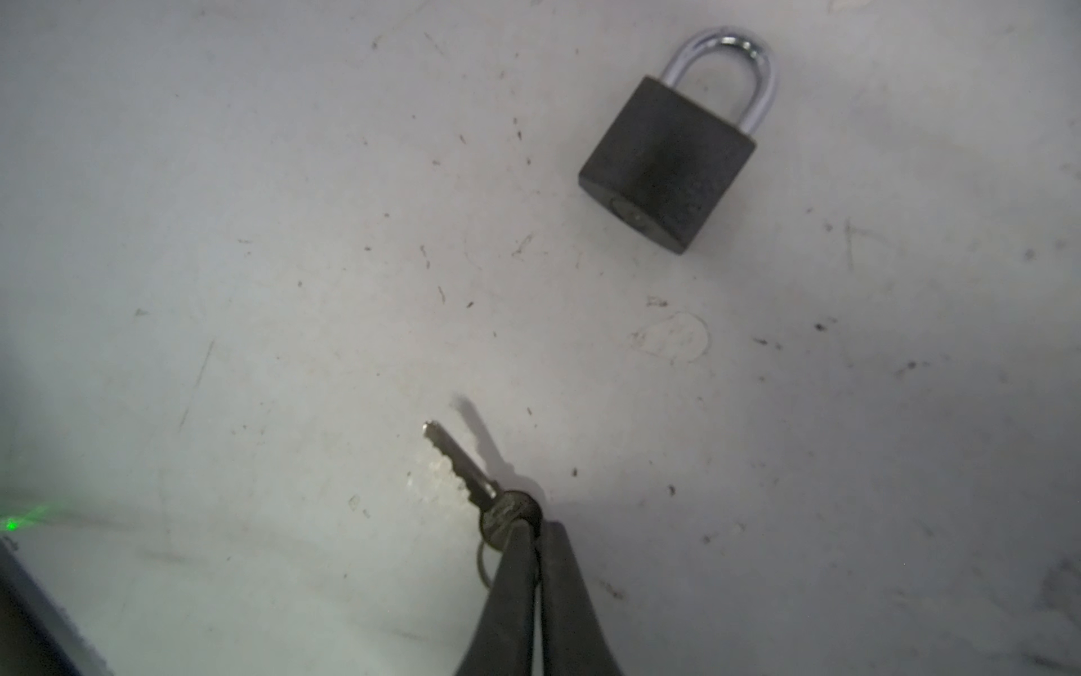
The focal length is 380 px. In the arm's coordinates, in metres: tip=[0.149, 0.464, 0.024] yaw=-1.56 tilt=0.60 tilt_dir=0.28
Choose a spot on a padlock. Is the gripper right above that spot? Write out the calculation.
Padlock: pixel (662, 167)
Going straight down, the gripper lands at: (533, 536)
Offset right in the image ≈ 0.034 m
Offset up in the image ≈ 0.084 m
Image right, in the arm's axes = (cos(yaw), sin(yaw)) = (cos(-1.56), sin(-1.56)) = (0.011, -1.000)
Image up, in the arm's axes = (-sin(yaw), cos(yaw)) = (1.000, 0.011)
Move = offset right × image right + offset up × image up = 0.034 × (0.011, -1.000) + 0.084 × (1.000, 0.011) = (0.084, -0.033) m
Goal = tip + move = (0.149, 0.464) + (0.084, -0.033) = (0.233, 0.431) m
Distance to move = √(0.084² + (-0.033)²) = 0.090 m
Lined up (within 0.02 m)? 0.090 ≥ 0.02, so no
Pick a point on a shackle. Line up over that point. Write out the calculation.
Shackle: pixel (711, 40)
Going straight down, the gripper lands at: (533, 536)
Offset right in the image ≈ 0.049 m
Offset up in the image ≈ 0.121 m
Image right, in the arm's axes = (cos(yaw), sin(yaw)) = (cos(-1.56), sin(-1.56)) = (0.011, -1.000)
Image up, in the arm's axes = (-sin(yaw), cos(yaw)) = (1.000, 0.011)
Move = offset right × image right + offset up × image up = 0.049 × (0.011, -1.000) + 0.121 × (1.000, 0.011) = (0.122, -0.048) m
Goal = tip + move = (0.149, 0.464) + (0.122, -0.048) = (0.271, 0.416) m
Distance to move = √(0.122² + (-0.048)²) = 0.131 m
Lined up already (within 0.02 m)? 0.131 ≥ 0.02, so no
